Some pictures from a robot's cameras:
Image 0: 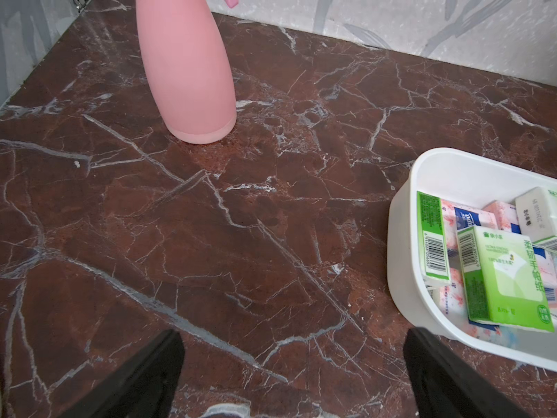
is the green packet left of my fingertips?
no
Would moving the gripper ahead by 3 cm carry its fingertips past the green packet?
no
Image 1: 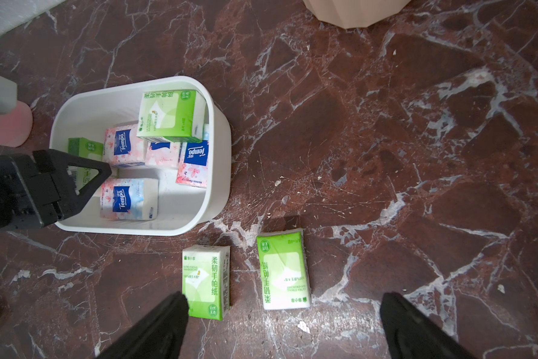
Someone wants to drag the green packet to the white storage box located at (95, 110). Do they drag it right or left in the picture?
left
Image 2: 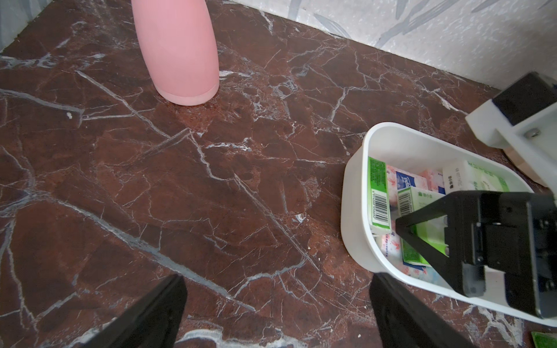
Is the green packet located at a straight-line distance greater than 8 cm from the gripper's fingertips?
yes
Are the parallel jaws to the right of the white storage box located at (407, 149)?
no
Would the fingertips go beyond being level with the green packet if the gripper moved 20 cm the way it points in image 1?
yes
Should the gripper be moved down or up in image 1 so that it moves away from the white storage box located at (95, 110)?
down
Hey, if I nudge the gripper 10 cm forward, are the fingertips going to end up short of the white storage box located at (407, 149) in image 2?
yes
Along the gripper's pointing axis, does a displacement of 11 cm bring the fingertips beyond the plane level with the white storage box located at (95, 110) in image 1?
no
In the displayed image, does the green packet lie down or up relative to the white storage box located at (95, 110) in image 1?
down
